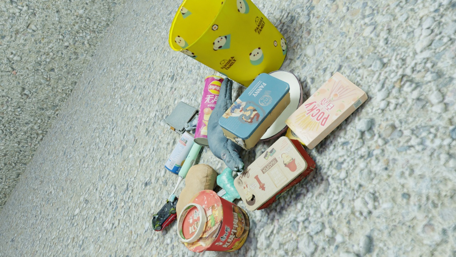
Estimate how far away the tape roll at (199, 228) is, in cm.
73.2
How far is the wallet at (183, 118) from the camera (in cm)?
113.7
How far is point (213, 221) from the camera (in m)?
0.706
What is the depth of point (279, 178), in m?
0.674
